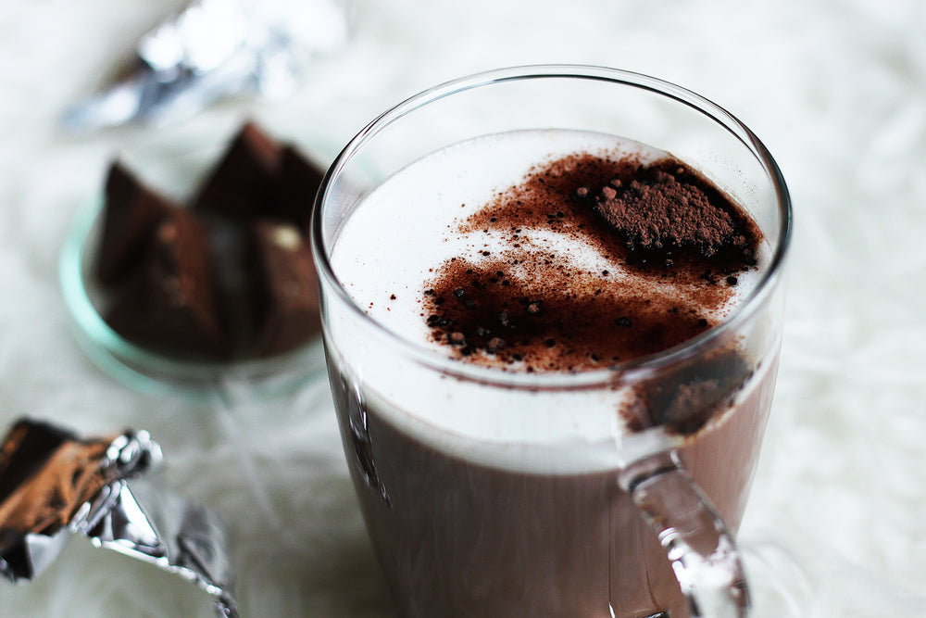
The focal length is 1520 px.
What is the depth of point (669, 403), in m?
0.237
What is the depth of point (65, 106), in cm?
47.5
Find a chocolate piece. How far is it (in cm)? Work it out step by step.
Pixel: (174, 293)
Endpoints: (172, 348), (178, 211)
Size in pixels = √((178 - 172)² + (348 - 211)²) = 137 px
Actual size ≈ 3.5 cm
Depth = focal length · actual size / size in pixels = 1520 · 3.5 / 137 = 38.8 cm
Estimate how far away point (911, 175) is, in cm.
41.4
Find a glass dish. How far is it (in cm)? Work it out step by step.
Pixel: (158, 363)
Endpoints: (60, 283), (290, 391)
Size in pixels = √((290 - 60)² + (391 - 283)²) = 254 px
Actual size ≈ 6.3 cm
Depth = focal length · actual size / size in pixels = 1520 · 6.3 / 254 = 37.7 cm
